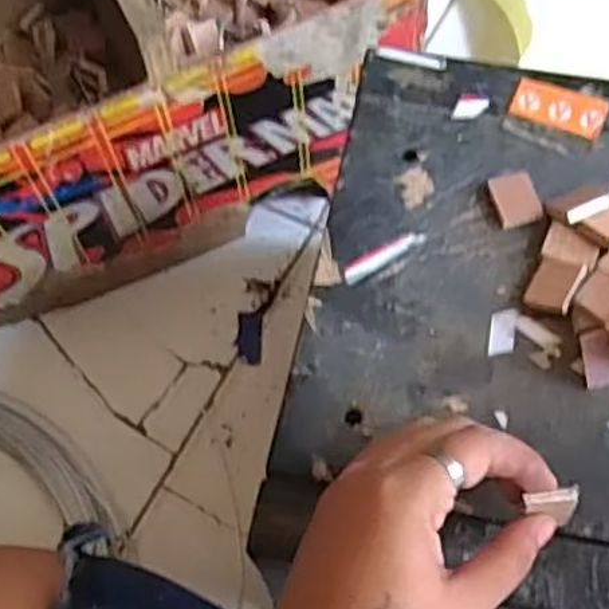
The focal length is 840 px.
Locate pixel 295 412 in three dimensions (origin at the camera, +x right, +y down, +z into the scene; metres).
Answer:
(-0.004, 0.048, 0.366)

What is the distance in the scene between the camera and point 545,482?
0.308 m

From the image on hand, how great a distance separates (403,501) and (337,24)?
0.343 m

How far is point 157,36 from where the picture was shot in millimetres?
479

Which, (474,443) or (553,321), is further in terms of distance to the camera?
(553,321)

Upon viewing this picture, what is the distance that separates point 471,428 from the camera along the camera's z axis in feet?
0.984

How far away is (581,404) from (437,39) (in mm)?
464

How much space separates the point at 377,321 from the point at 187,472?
24.1 centimetres

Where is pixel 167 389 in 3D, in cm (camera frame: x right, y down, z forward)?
(-9.8, 6.2, 59.7)

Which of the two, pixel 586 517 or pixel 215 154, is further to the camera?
pixel 215 154

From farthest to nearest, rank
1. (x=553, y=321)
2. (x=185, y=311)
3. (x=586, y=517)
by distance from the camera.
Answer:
(x=185, y=311)
(x=553, y=321)
(x=586, y=517)

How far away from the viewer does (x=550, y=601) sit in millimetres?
325

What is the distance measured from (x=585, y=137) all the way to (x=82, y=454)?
37.2 cm

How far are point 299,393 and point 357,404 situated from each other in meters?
0.026

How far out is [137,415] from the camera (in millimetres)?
588

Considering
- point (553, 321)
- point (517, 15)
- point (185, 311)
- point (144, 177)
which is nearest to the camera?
point (553, 321)

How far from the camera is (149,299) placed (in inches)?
25.05

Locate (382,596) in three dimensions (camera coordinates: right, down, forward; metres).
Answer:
(0.026, 0.097, 0.270)

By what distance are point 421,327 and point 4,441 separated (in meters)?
0.322

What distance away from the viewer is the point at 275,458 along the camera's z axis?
14.08 inches

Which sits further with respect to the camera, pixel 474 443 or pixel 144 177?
pixel 144 177

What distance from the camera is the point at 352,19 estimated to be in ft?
1.738

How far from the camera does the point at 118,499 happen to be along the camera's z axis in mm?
556
